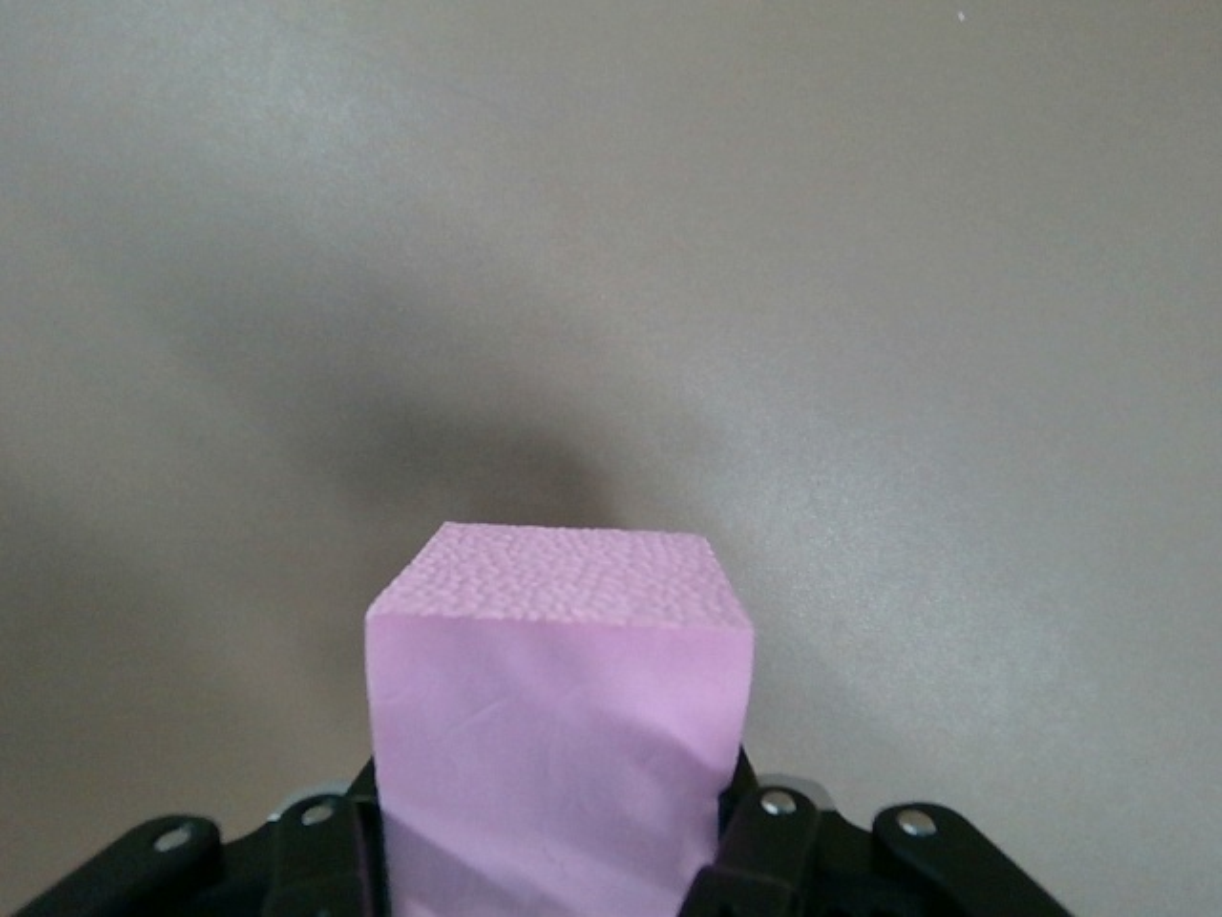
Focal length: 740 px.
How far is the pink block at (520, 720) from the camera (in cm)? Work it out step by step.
Actual size ≈ 5.7 cm
Opposite edges: (373, 720), (743, 720)
Size in the image = 743 − 373 = 370 px
Distance = focal length × actual size ÷ size in the image = 740 × 5.7 ÷ 370 = 11.4 cm
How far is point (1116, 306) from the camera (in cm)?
23.6
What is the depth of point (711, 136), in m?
0.24
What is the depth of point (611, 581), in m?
0.13
